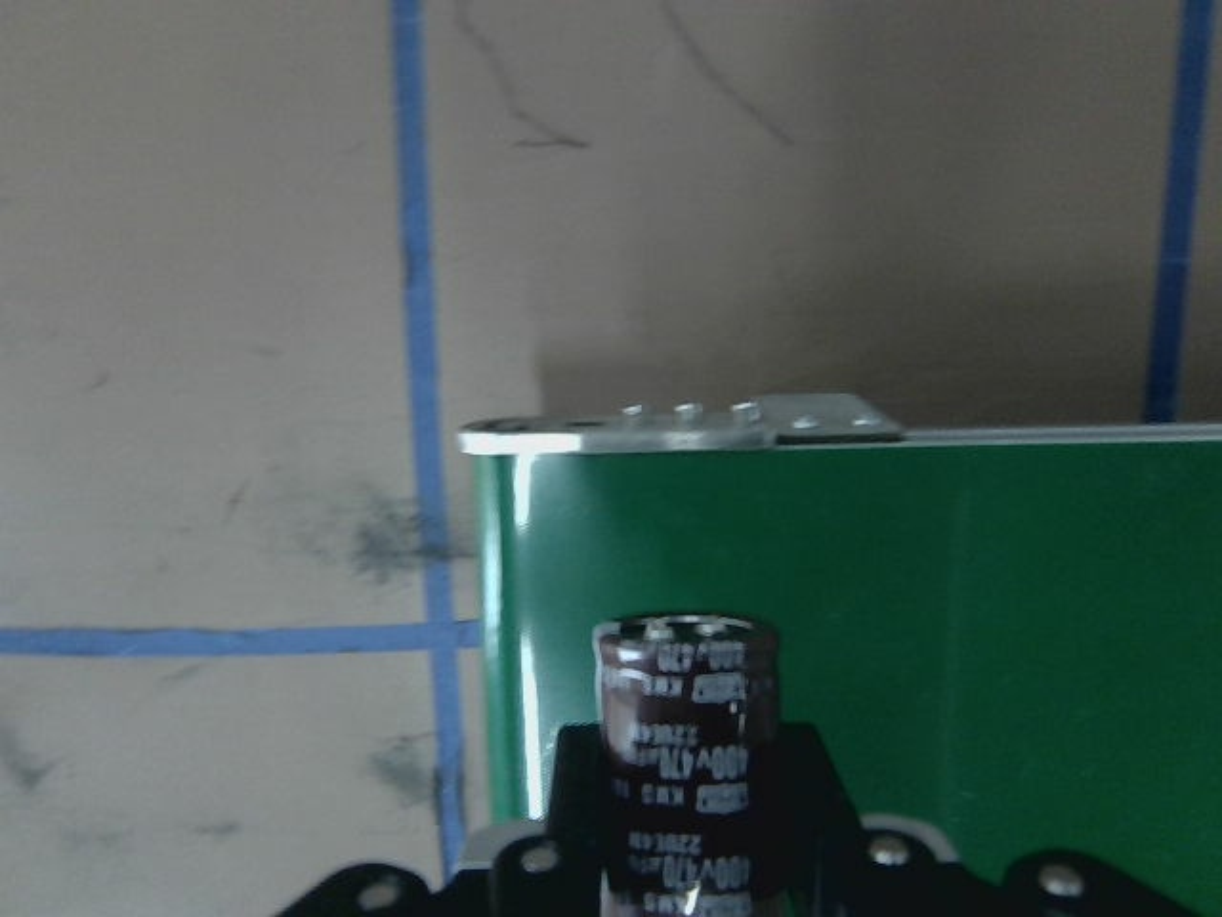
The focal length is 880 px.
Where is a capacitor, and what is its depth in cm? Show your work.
Pixel: (690, 698)
Edge pixels: (606, 768), (778, 762)
Apparent span = √((778 - 606)² + (768 - 762)²) = 172 px
Real span ≈ 2.4 cm
Distance from the camera = focal length · real span / apparent span = 880 · 2.4 / 172 = 12.3 cm
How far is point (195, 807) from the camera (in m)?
0.347
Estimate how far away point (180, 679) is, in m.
0.337
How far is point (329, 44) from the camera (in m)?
0.289
